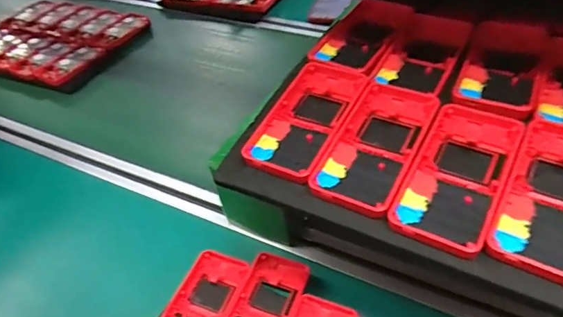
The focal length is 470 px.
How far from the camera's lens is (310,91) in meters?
0.436

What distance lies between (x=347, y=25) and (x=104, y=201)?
404 mm

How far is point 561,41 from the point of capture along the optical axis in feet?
1.461

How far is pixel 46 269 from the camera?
662mm

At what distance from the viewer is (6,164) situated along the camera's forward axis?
2.460 ft

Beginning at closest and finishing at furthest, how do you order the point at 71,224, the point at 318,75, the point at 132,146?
the point at 318,75, the point at 71,224, the point at 132,146

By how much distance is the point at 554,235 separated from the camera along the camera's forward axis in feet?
0.981

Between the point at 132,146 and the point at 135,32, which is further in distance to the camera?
the point at 135,32

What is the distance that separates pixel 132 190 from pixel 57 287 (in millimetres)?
172

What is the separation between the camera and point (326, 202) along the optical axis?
0.342m

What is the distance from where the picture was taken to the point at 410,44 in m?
0.470

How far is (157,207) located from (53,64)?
0.463 m

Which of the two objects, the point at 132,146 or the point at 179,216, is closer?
the point at 179,216

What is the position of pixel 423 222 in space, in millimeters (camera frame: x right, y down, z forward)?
(97, 44, 319)

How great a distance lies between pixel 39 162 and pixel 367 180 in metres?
0.579

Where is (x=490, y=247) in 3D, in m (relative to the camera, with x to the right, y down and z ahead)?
(0.133, 0.056, 0.295)

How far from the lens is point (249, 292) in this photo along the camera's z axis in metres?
0.493

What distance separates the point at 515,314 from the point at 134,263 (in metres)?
0.461

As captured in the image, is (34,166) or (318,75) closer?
(318,75)

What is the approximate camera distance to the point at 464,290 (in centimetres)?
47.0

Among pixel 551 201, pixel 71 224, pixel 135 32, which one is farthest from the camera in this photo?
pixel 135 32

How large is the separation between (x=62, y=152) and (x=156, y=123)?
0.163 metres

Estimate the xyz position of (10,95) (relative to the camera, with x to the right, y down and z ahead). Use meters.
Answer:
(-0.523, -0.122, 0.904)
